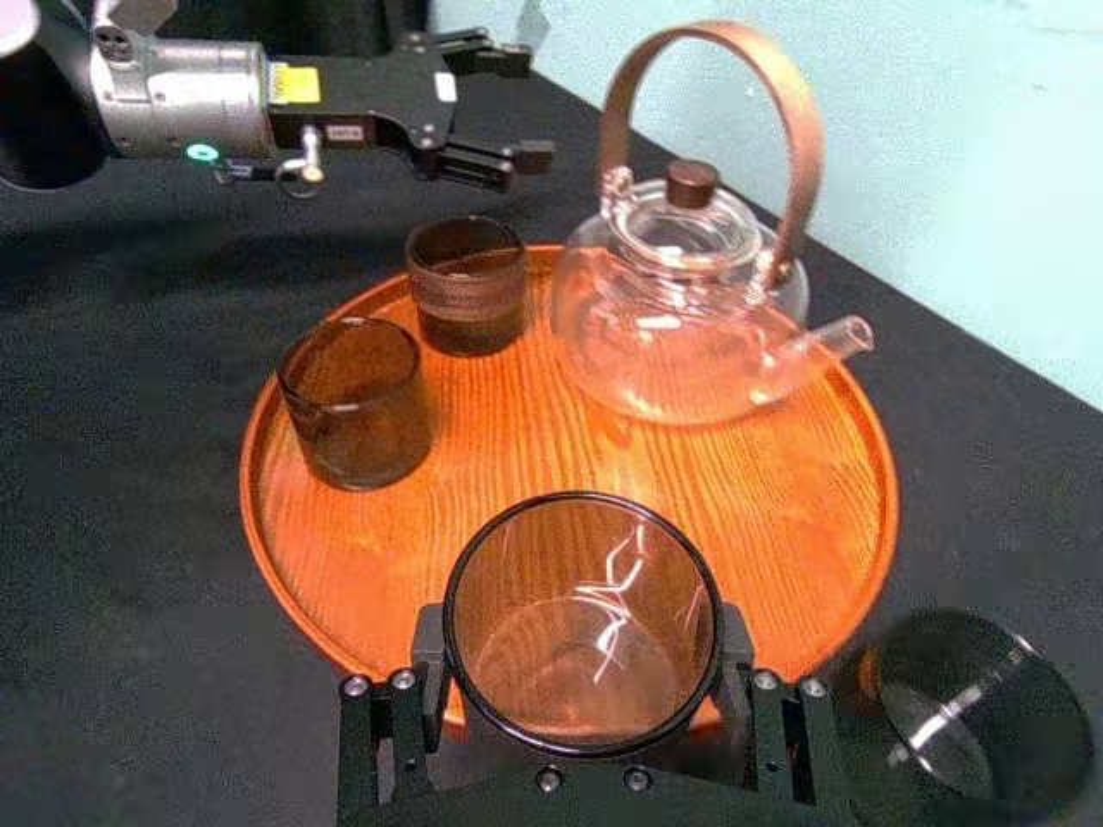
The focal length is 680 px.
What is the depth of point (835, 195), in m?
0.51
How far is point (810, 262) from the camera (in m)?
0.50
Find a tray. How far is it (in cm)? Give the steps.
Position in the image: (793, 500)
Edge pixels: (240, 462), (891, 459)
Apparent size = sqrt((891 - 240)^2 + (462 - 459)^2) = 651 px
Physical size ≈ 32.9 cm
Distance = focal length * physical size / apparent size = 680 * 32.9 / 651 = 34.4 cm
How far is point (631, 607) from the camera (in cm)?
20.0
